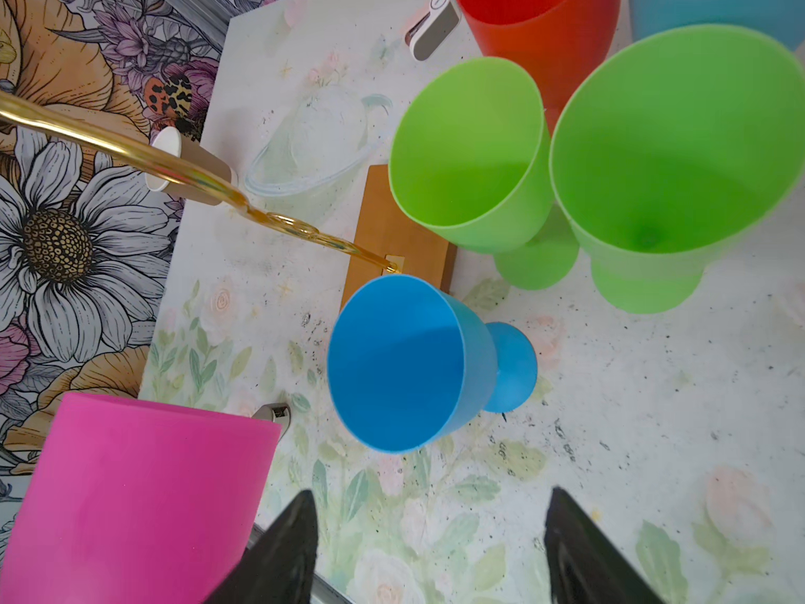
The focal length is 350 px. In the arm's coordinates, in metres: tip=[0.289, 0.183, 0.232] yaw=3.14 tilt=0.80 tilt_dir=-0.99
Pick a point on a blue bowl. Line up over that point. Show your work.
Blue bowl: at (778, 4)
Spot straight below the gripper: (563, 418)
Error right in the image ~ 0.110 m
Error up in the image ~ 0.157 m
Image right, in the arm's axes = (cos(yaw), sin(yaw)) = (cos(3.14), sin(3.14)) = (-1.000, 0.002)
Image up, in the arm's axes = (-sin(yaw), cos(yaw)) = (-0.002, -1.000)
Move = error right * image right + error up * image up = 0.110 * (-1.000, 0.002) + 0.157 * (-0.002, -1.000) = (-0.110, -0.157) m
Goal = tip + move = (0.289, 0.183) + (-0.110, -0.157) = (0.179, 0.026) m
Distance to move = sqrt((-0.110)**2 + (-0.157)**2) = 0.192 m
Lined up before the move (within 0.02 m)? 0.192 >= 0.02, so no
